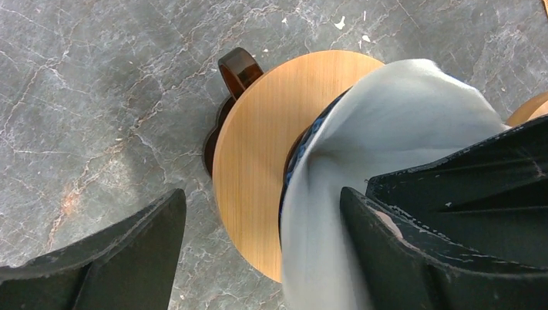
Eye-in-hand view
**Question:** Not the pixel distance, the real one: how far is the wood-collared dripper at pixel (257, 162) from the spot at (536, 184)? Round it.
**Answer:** 4in.

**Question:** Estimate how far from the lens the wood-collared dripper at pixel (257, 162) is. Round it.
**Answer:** 6in.

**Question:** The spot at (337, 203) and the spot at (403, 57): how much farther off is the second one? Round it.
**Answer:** 5in.

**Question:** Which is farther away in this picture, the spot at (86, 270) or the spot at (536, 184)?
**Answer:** The spot at (536, 184).

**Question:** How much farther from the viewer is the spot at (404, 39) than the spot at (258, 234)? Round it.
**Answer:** 5in.

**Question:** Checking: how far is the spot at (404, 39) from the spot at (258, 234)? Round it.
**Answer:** 8in.

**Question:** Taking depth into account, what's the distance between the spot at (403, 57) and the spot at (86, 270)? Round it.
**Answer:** 11in.

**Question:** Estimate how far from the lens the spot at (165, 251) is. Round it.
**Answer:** 5in.

